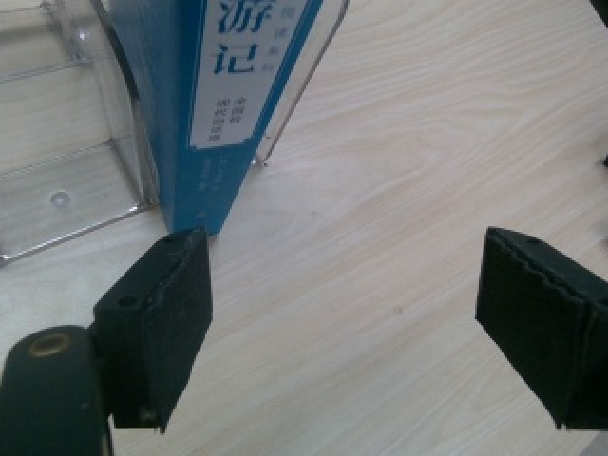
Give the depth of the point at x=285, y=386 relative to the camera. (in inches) It's 9.3 in away.
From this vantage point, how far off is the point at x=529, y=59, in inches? Close to 15.3 in.
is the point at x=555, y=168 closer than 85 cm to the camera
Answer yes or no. yes
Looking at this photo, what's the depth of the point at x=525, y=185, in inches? Close to 13.5 in.
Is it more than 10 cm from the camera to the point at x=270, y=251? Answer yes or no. yes
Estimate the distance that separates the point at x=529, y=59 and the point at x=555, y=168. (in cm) Close to 11.1 cm.
